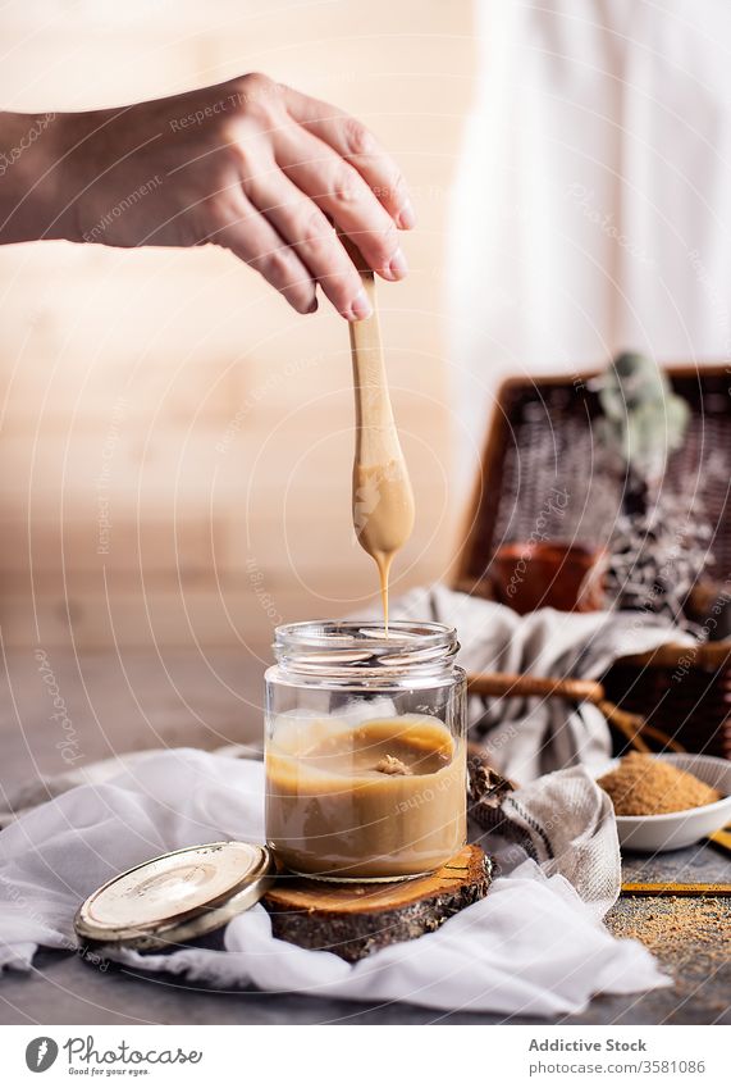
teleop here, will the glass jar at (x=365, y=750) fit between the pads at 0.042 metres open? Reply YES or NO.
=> NO
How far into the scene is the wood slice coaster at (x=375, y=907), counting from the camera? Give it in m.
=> 0.652 metres.
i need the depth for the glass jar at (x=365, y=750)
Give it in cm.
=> Approximately 69.1 centimetres.
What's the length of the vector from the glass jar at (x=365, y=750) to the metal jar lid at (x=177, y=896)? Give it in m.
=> approx 0.094 metres
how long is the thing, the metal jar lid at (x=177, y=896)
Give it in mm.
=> Roughly 78 millimetres.
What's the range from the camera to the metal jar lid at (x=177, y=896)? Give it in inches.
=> Roughly 25.9 inches.
